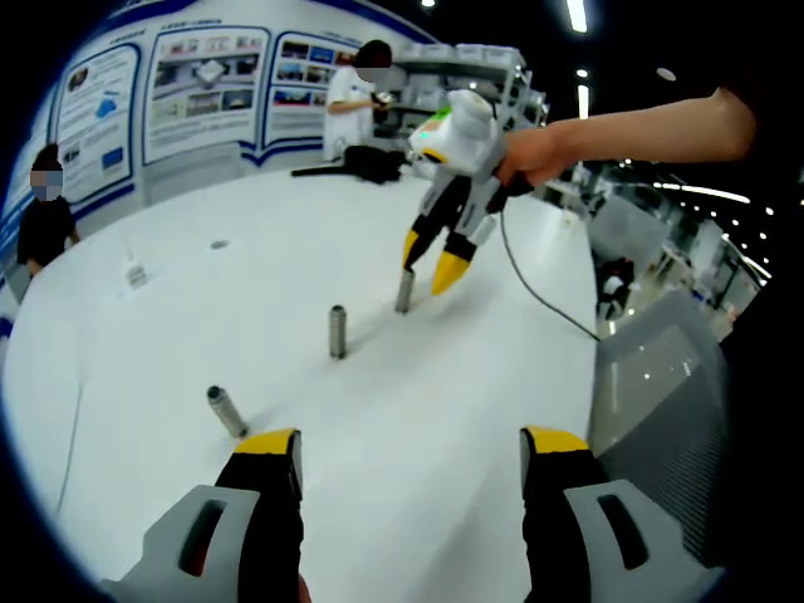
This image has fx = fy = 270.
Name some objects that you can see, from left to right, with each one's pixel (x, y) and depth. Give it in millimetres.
- silver metal cylinder: [219, 400], 132 mm
- silver metal cylinder: [337, 314], 218 mm
- black bag: [366, 162], 903 mm
- silver metal cylinder: [407, 282], 302 mm

